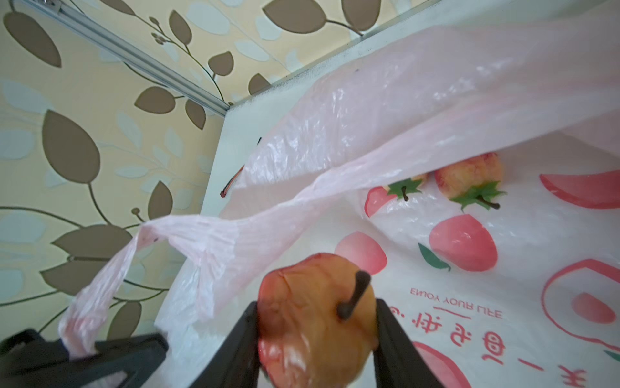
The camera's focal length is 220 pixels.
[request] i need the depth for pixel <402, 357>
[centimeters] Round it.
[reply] 7
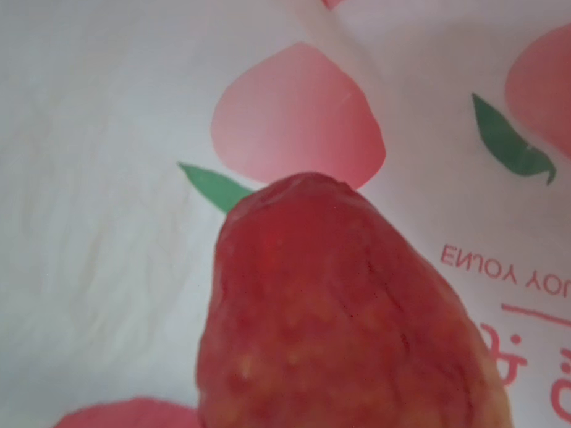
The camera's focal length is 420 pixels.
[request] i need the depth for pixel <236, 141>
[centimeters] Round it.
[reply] 19
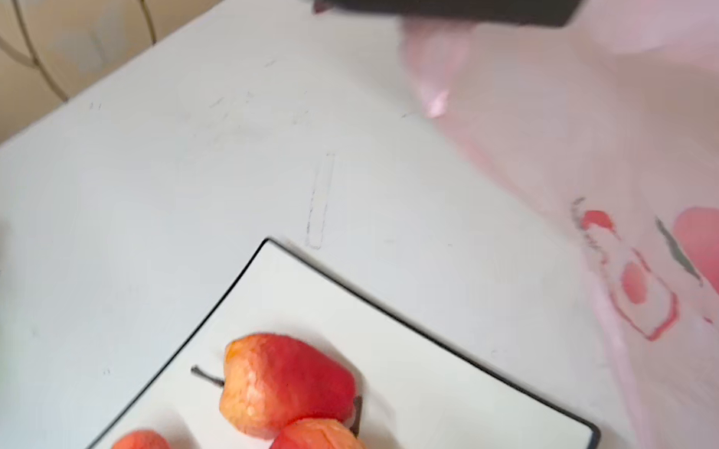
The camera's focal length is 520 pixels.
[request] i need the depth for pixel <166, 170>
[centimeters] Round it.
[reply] 44
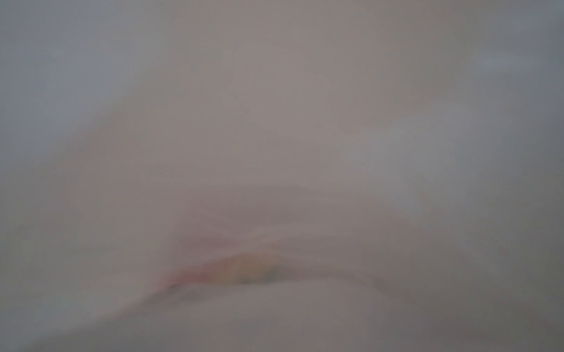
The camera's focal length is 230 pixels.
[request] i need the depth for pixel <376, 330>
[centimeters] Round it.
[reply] 9
